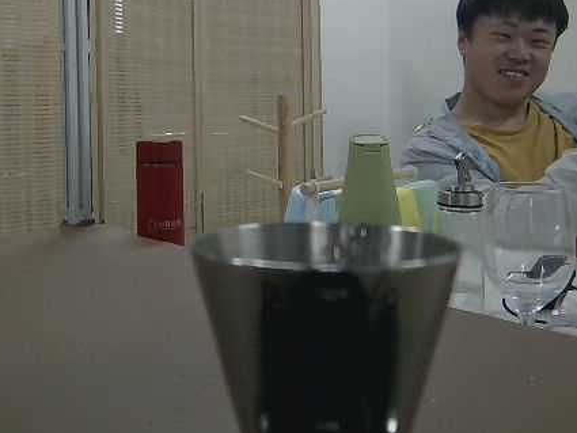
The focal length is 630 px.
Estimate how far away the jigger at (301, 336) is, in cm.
23.4
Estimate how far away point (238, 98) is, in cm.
185.0
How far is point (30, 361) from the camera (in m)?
0.41
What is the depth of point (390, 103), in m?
2.69
